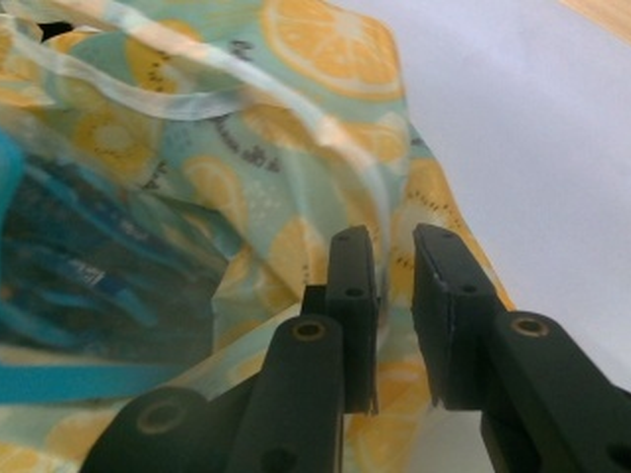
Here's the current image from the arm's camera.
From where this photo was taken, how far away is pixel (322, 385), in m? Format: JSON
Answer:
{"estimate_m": 0.059}
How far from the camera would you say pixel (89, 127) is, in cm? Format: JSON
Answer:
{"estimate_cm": 17.3}
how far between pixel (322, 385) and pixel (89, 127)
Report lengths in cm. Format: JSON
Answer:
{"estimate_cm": 15.7}
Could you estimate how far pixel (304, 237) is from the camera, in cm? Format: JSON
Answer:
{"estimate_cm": 12.9}
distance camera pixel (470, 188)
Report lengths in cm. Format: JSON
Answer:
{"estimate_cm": 22.9}
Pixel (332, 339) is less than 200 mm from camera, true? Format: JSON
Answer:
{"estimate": true}
